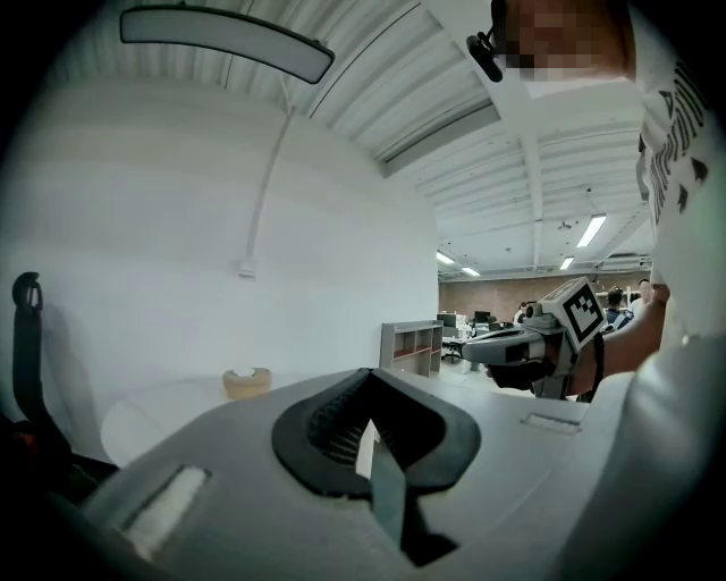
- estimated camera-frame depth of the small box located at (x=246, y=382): 24.0 inches
